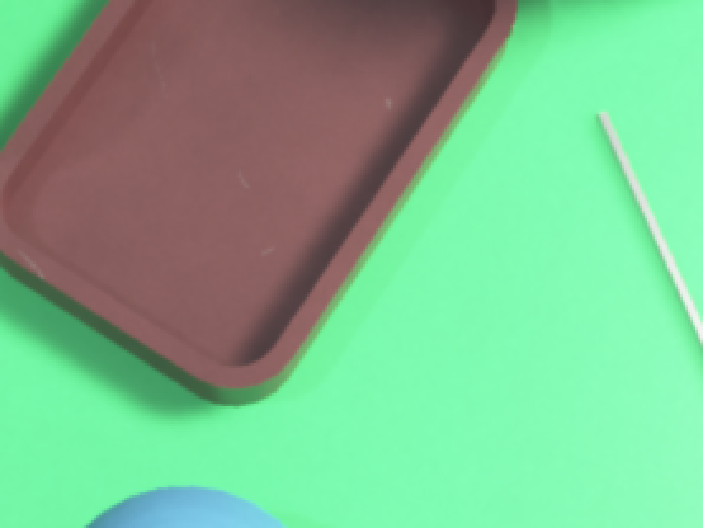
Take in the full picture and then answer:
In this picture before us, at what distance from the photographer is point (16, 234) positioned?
528 mm

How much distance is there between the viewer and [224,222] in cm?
53.2

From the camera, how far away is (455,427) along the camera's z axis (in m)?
0.525

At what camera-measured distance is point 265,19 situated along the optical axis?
54.6 centimetres

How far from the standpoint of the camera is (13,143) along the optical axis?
520 millimetres

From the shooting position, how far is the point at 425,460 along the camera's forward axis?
1.714 feet

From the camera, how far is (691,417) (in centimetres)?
52.9
